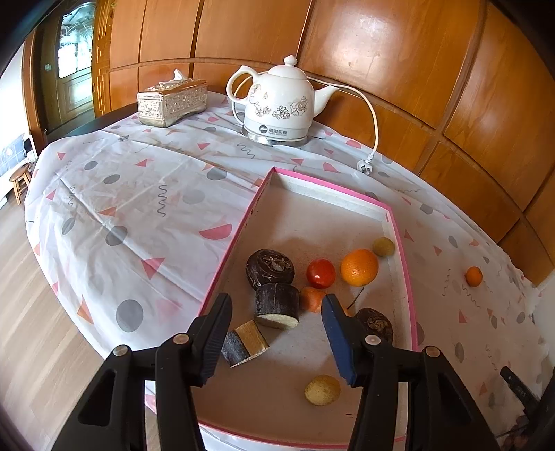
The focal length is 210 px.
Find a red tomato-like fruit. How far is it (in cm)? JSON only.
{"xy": [321, 271], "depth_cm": 19.4}
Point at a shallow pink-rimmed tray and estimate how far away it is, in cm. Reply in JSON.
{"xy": [307, 218], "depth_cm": 27.0}
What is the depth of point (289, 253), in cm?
22.7
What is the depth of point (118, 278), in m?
0.17
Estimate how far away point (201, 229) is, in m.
0.23
